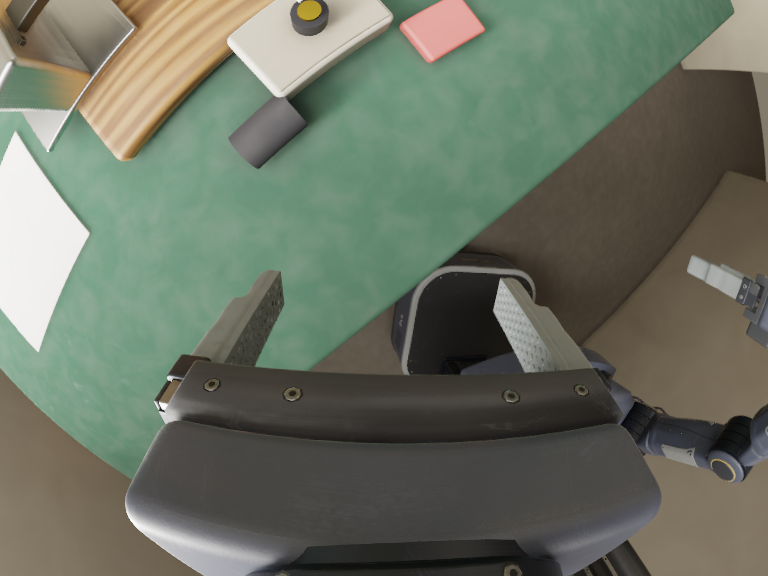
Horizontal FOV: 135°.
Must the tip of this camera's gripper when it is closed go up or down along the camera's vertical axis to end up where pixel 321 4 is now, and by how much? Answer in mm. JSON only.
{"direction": "up", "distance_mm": 261}

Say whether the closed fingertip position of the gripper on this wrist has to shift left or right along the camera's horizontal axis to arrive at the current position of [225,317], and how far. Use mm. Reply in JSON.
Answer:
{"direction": "left", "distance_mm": 66}

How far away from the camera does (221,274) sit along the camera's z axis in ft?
1.22

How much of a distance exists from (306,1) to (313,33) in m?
0.04

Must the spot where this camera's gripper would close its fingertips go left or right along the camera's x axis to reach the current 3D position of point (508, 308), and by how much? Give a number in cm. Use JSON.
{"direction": "right", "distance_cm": 5.6}

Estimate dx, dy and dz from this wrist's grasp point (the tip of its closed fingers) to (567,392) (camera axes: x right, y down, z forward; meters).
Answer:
(0.042, 0.025, -0.094)

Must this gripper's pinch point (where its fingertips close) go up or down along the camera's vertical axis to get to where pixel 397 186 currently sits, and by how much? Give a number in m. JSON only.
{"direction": "up", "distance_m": 0.121}

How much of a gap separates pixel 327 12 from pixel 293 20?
0.03 m

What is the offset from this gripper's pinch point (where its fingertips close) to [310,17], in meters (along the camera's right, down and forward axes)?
(-0.069, -0.243, 0.052)

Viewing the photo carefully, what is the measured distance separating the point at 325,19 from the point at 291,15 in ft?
0.10

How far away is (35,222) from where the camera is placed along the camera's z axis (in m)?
0.27

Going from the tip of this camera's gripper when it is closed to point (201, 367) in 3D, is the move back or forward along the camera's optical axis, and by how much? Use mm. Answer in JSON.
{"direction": "back", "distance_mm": 90}

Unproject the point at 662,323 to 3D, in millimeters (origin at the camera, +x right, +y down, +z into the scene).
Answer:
(1506, 192, 1305)

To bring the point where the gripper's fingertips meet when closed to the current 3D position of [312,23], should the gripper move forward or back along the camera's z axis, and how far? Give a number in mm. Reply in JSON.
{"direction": "forward", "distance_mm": 58}

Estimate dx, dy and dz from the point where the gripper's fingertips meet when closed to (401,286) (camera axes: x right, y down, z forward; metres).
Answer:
(0.019, -0.004, 0.262)

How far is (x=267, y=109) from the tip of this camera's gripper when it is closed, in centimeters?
24.0

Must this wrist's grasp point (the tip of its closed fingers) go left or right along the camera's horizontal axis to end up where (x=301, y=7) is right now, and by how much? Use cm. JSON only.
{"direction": "left", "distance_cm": 7.7}

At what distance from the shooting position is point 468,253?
1.16 m

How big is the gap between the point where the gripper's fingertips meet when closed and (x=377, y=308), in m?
0.27

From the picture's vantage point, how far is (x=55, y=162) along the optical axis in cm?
25.4
